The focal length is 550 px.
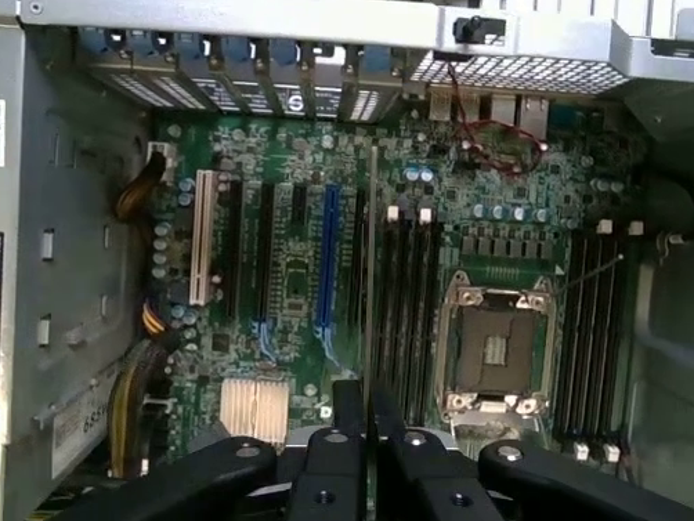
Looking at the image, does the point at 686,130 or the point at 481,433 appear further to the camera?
the point at 481,433

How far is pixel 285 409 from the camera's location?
36.2cm

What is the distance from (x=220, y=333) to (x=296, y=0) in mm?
226

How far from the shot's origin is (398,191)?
1.170ft

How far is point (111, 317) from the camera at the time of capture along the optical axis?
1.026 feet

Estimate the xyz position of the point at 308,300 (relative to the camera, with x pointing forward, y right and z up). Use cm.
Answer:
(36.0, -2.5, -2.6)

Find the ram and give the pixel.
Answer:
[368,277]

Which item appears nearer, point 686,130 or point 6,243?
point 6,243

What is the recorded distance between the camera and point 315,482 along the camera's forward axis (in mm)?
91

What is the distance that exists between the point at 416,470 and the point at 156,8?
0.600 ft

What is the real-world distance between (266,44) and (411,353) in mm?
223

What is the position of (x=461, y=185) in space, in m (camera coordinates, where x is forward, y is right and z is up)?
(0.358, 0.074, 0.049)

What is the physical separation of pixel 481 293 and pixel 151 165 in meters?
0.222

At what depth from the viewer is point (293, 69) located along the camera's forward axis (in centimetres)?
24.4

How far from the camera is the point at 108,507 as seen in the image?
82 millimetres

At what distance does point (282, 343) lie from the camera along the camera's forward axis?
36.0 cm

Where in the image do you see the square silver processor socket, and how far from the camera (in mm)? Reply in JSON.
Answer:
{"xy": [494, 353], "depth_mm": 370}

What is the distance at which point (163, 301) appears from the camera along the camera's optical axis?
1.150ft

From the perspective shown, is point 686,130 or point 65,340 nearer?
point 65,340
